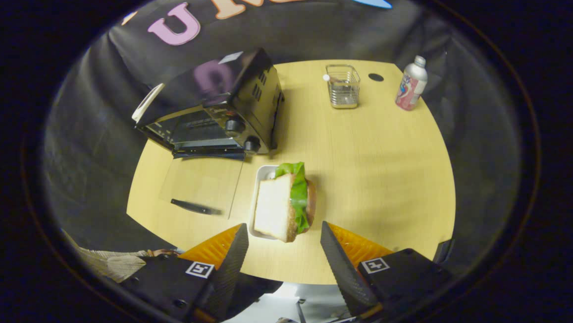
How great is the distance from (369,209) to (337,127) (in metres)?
0.221

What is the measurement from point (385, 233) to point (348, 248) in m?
0.223

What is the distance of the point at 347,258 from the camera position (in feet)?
0.266

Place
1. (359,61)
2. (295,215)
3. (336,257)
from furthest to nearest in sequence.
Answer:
(359,61) → (295,215) → (336,257)

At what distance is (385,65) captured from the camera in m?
0.460

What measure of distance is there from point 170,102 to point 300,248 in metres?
0.451

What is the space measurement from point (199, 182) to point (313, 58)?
0.693m

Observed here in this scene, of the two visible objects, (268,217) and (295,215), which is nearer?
(295,215)

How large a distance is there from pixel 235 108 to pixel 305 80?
0.360 metres

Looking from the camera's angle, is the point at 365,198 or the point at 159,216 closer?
the point at 365,198

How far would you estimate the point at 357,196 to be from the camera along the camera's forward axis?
0.943 feet

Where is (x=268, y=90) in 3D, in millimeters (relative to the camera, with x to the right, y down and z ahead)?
(-41, -184, 333)

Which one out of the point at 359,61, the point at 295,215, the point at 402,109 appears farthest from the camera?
the point at 359,61

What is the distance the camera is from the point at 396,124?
0.328 meters

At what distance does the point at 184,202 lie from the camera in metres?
0.341

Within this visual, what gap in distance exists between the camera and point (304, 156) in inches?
13.97

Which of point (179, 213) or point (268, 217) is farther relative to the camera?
point (179, 213)

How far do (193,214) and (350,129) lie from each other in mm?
469

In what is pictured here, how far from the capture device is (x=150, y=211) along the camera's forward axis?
1.354 feet

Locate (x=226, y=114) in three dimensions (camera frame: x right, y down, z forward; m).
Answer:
(-0.096, -0.087, 0.239)

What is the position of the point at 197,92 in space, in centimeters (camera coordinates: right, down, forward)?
(-16.6, -15.0, 24.7)

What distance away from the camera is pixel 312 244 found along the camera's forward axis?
270 millimetres

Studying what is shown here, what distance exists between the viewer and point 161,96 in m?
0.314
